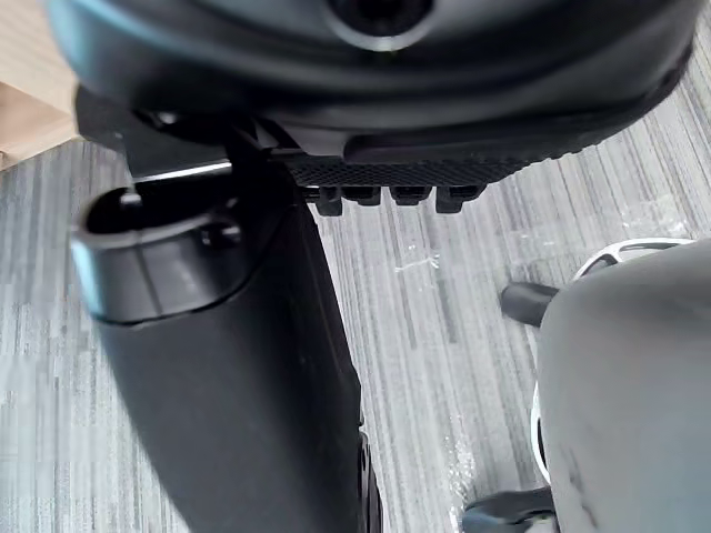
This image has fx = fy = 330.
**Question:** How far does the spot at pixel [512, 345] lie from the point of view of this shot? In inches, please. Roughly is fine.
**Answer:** Its depth is about 21 in.

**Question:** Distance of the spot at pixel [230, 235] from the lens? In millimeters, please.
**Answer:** The depth is 41 mm.

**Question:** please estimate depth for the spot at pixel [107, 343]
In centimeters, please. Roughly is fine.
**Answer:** It's about 4 cm away.

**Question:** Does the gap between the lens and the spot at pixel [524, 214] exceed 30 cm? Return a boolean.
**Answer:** True

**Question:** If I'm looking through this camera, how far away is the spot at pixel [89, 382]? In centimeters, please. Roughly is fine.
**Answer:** Depth: 77 cm.

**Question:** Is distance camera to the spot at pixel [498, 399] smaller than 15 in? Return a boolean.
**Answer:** False

